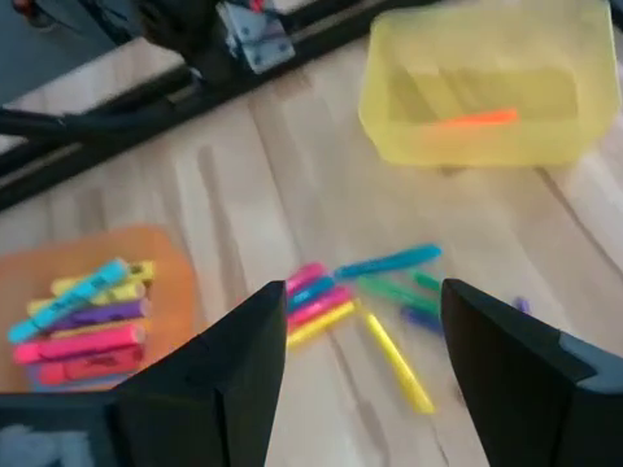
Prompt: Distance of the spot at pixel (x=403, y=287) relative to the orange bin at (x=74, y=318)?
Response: 29.2 cm

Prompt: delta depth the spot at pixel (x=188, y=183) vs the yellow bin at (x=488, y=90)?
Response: 6.1 cm

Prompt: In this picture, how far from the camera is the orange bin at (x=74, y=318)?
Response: 38.7 cm

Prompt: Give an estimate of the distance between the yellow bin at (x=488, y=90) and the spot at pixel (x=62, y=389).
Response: 46.0 cm

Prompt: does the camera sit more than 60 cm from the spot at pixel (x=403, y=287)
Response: No

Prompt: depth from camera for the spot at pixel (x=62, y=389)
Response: 36.1 cm

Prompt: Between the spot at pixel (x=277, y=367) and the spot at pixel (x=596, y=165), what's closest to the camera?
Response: The spot at pixel (x=277, y=367)

